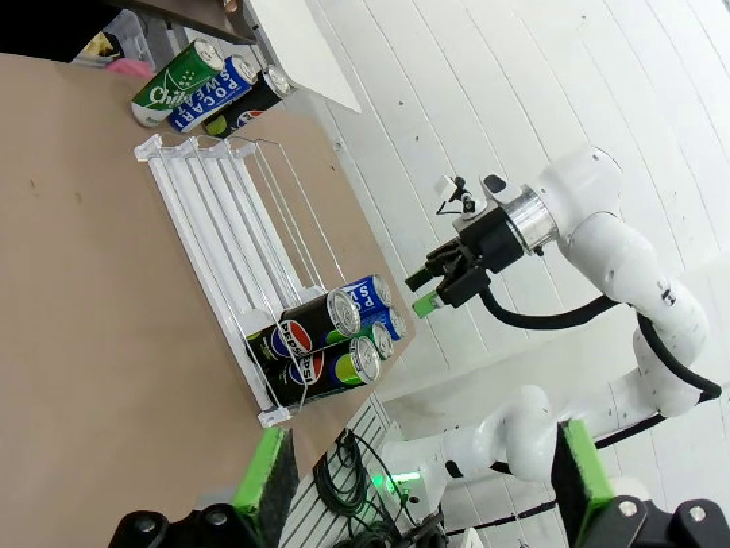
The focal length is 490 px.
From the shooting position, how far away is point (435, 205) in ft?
6.86

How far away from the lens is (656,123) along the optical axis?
1.73 m

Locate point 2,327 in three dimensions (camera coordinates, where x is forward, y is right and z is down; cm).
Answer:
(31.7, -29.3, 4.2)

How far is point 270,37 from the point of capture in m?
1.16

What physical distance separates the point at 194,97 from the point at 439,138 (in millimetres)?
1571

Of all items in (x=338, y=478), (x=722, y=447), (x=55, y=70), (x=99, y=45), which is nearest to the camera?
(x=55, y=70)

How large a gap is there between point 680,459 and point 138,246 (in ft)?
7.88

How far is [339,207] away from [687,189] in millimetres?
1576

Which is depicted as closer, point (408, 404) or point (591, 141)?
point (591, 141)

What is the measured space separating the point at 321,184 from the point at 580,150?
0.57 m

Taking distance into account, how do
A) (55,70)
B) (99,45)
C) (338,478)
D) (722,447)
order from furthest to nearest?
(722,447) > (99,45) > (338,478) > (55,70)

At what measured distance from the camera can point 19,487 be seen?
276mm

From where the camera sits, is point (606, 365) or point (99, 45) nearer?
point (99, 45)

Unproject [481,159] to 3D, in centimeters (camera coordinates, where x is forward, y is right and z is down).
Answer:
(199.9, 49.2, -48.3)

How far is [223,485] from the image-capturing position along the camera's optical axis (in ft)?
1.53

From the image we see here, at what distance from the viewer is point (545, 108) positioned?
6.168 ft

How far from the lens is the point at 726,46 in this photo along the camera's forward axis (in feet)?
5.09

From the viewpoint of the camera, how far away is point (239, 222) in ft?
2.24

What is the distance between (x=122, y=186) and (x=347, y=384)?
0.34 m

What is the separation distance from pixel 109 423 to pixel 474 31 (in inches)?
81.39

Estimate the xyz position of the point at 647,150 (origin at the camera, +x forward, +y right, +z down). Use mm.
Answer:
(1765, 1177, -516)

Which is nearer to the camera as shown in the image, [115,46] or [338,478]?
[338,478]

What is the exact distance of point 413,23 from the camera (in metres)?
1.99
